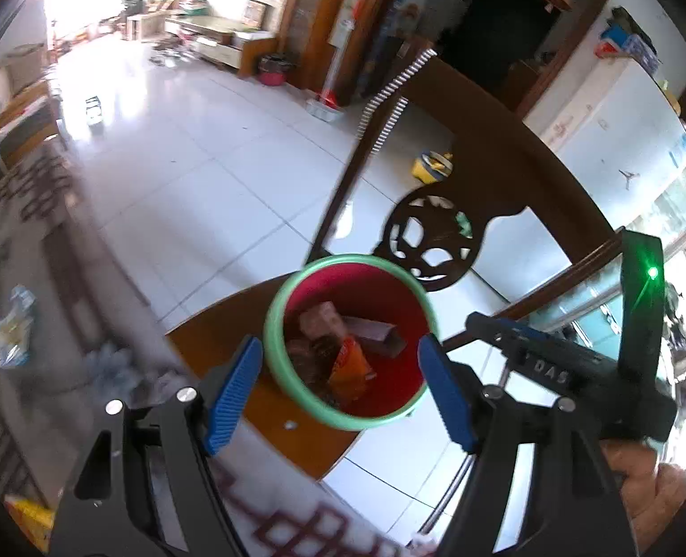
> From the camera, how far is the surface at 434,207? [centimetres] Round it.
41 cm
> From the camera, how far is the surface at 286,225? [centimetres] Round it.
124 cm
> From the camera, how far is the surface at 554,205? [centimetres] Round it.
29 cm
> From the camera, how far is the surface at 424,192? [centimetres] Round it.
41 cm
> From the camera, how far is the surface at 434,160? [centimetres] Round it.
164 cm
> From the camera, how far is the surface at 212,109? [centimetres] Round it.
150 cm
